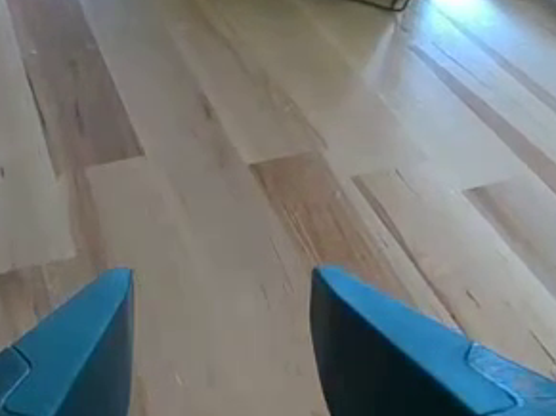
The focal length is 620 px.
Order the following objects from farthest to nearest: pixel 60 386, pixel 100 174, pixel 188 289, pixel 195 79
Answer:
pixel 195 79, pixel 100 174, pixel 188 289, pixel 60 386

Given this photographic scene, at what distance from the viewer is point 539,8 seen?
0.451 metres

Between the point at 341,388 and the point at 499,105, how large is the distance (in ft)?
0.990

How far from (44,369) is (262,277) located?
0.189 meters

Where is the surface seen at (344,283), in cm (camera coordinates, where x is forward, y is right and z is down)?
(10.1, 1.0, 1.2)

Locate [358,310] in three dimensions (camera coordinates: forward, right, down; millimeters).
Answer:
(90, 11, 14)

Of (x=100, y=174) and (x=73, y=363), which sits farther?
(x=100, y=174)

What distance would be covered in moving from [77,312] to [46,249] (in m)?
0.174

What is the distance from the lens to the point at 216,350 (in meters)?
0.227

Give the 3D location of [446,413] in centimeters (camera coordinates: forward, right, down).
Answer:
(6.9, 1.7, 2.1)

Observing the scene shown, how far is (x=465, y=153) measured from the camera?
32.9cm

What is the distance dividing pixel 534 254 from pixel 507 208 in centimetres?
2.7

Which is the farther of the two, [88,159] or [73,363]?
[88,159]

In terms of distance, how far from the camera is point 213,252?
0.257m

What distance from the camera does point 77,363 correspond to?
0.221ft

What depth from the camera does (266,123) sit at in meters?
0.321

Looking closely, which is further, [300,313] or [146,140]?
[146,140]

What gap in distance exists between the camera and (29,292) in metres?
0.227

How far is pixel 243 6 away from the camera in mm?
400

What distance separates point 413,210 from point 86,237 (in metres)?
0.146

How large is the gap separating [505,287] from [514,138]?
10.4 cm

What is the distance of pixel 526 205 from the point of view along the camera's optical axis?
0.310 metres

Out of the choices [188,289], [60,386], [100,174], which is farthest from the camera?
[100,174]
